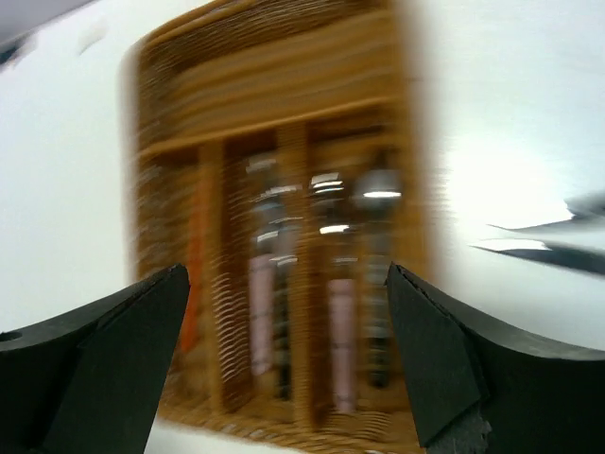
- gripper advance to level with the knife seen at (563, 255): 8.0 cm
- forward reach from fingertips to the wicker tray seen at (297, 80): 26.6 cm
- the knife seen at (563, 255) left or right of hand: right
